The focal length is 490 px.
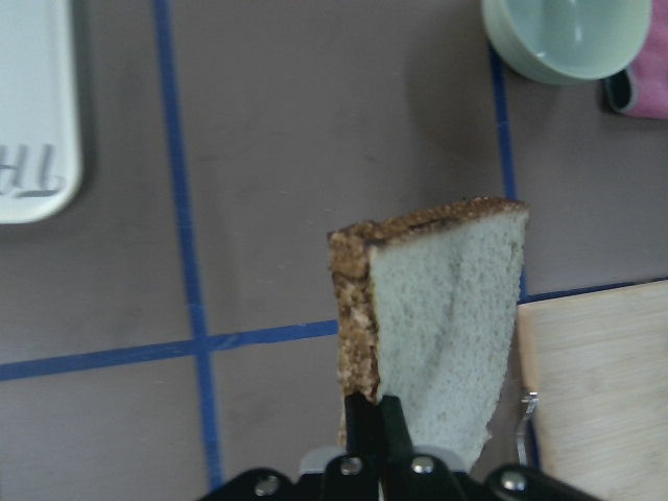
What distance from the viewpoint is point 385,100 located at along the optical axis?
344 mm

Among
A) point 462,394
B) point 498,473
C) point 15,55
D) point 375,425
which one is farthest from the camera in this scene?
point 15,55

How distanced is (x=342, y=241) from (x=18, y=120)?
254mm

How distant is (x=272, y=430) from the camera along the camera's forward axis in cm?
31.9

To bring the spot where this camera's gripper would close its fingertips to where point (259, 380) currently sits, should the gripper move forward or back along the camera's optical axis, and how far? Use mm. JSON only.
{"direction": "forward", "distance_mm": 158}

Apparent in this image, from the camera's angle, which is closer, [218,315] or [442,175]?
[218,315]

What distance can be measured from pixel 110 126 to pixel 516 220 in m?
0.248

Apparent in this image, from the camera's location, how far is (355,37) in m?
0.341

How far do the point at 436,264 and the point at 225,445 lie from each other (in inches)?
8.64

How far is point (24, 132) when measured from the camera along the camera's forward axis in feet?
0.959

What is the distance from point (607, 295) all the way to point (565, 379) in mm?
72

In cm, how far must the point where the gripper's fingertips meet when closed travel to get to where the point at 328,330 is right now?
17.0

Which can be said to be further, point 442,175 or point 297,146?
point 442,175

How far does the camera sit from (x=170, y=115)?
1.023 ft

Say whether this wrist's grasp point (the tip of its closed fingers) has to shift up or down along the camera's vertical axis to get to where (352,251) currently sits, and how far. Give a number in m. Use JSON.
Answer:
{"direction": "up", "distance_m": 0.057}

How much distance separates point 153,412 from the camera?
11.96 inches

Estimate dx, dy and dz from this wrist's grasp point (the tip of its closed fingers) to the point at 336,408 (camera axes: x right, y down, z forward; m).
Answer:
(-0.011, 0.049, 0.168)

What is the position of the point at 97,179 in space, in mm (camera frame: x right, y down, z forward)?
(-148, -44, 301)

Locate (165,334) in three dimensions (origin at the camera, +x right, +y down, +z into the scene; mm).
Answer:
(-108, 53, 307)

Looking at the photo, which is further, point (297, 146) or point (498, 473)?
point (297, 146)

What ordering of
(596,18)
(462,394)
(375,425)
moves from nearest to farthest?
1. (375,425)
2. (462,394)
3. (596,18)

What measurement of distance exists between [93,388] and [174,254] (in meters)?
0.095

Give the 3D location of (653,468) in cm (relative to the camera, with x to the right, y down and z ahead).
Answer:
(24.5, 16.8, 37.1)

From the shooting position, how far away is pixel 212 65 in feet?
1.046

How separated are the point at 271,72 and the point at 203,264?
5.38 inches

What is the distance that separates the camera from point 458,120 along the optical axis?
13.99 inches

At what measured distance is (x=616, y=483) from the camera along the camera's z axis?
0.368 metres
